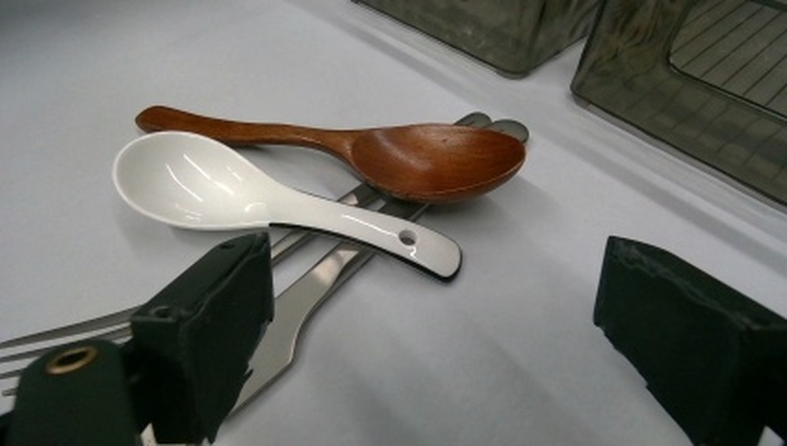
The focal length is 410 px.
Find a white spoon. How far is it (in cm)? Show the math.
Location: (186, 181)
Edges: (114, 165), (427, 228)
Size in the image = √((427 − 114)² + (228 − 165)²) = 319 px
True size ≈ 12.0 cm
Depth = focal length × true size ÷ size in the image = 410 × 12.0 ÷ 319 = 15.4 cm
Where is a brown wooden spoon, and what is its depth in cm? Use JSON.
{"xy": [433, 162], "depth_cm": 14.9}
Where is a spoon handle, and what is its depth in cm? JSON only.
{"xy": [160, 118], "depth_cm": 19.5}
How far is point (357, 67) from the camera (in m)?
0.227
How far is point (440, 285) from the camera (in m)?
0.141
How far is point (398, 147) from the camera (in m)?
0.156
